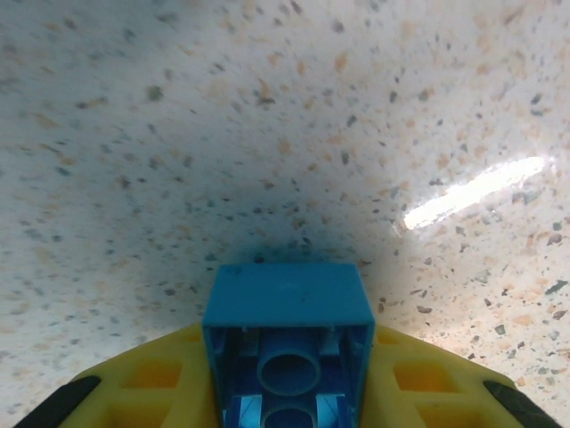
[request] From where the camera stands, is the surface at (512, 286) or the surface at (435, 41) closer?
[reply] surface at (435, 41)
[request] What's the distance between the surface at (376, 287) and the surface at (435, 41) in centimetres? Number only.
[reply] 5.9
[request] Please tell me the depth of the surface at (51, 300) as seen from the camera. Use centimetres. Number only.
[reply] 9.8
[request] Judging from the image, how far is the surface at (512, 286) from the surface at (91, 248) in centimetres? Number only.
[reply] 11.1
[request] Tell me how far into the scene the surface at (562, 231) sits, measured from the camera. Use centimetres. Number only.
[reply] 8.4
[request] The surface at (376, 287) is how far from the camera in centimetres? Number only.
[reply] 9.2
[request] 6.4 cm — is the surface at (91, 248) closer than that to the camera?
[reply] no
